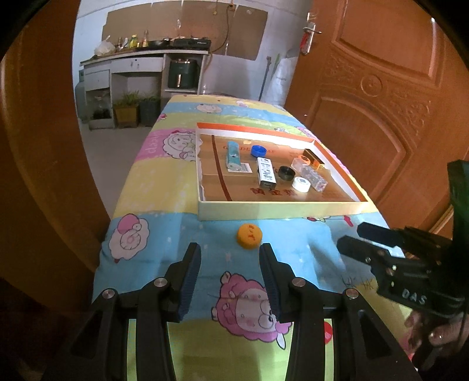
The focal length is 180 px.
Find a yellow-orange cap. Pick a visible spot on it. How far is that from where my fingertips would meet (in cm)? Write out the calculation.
Where the fingertips would meet: at (231, 247), depth: about 13.1 cm
Yellow-orange cap: at (249, 235), depth: about 20.0 cm
Ahead = object depth - fingertip depth = 20.0 - 13.1 = 6.9 cm
Right of the fingertips: about 2.0 cm
Down from the fingertips: about 0.5 cm
Straight-line distance = sqrt(ahead^2 + right^2 + down^2) = sqrt(6.9^2 + 2.0^2 + 0.5^2) = 7.2 cm
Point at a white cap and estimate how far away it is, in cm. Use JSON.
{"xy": [301, 184], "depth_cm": 27.9}
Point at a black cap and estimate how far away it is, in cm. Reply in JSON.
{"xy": [285, 172], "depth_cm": 30.1}
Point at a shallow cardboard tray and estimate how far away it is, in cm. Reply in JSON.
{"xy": [275, 208], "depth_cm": 22.0}
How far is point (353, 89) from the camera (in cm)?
47.6
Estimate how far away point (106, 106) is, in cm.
128.0
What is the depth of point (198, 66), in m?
1.264
